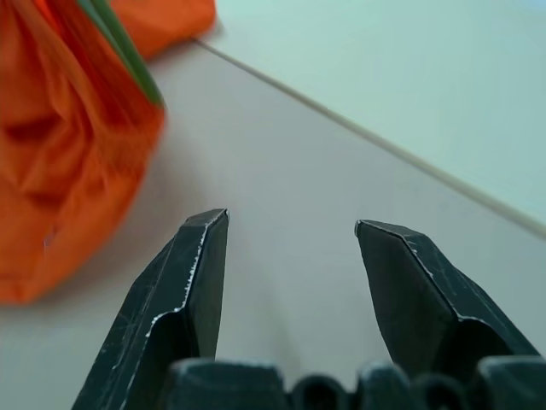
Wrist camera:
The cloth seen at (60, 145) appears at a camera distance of 21.1 centimeters.
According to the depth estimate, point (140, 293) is 6.2 centimeters from the camera.
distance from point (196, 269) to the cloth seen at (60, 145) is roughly 19.4 centimeters
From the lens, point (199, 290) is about 6.3 centimeters away.
